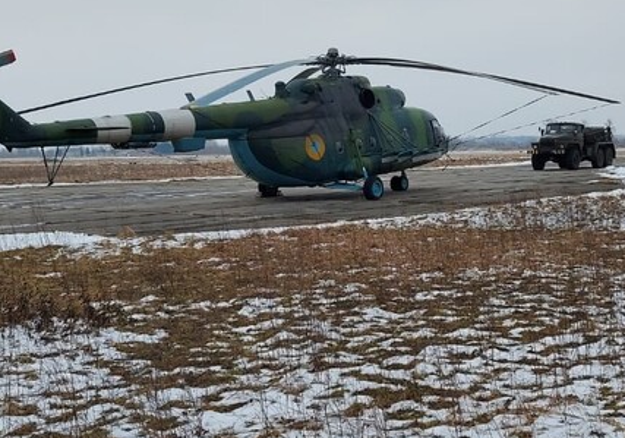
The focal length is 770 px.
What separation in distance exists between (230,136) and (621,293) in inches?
475

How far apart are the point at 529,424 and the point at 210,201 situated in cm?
1842

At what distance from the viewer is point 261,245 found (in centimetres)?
1296

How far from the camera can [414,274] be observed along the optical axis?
10.5 meters

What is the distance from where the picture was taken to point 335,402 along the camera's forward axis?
225 inches

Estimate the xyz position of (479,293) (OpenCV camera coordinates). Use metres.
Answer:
(1.98, 0.89, 9.22)

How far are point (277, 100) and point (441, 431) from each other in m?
15.8

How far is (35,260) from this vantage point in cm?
1211

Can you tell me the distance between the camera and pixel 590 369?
20.5ft

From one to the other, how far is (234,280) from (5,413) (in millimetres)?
4772

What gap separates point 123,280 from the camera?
34.2ft

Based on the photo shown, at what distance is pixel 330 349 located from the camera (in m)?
7.05

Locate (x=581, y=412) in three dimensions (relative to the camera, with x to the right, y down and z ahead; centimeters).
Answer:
(185, 133, 536)

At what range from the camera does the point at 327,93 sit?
20735 millimetres

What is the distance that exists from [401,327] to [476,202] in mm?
13063

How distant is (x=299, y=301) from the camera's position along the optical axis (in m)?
8.98

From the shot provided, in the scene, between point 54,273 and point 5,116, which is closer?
point 54,273

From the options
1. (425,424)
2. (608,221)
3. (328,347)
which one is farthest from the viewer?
(608,221)

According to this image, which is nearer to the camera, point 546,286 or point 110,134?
point 546,286

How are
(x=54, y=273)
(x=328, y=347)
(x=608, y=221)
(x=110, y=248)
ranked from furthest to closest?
(x=608, y=221), (x=110, y=248), (x=54, y=273), (x=328, y=347)

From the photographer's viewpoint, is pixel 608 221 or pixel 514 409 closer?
pixel 514 409

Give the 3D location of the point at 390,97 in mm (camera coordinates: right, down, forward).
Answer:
(2289, -3593, 22779)

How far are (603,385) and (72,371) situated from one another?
433 cm
